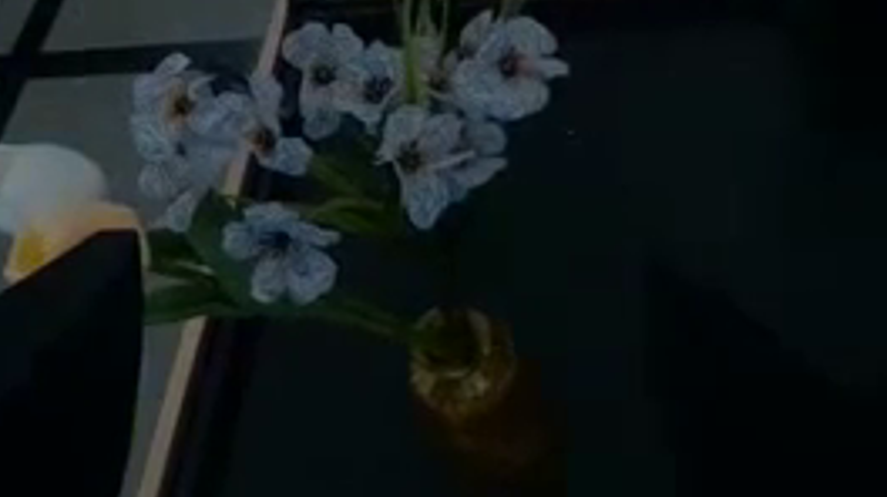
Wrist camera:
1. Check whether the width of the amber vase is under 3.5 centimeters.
no
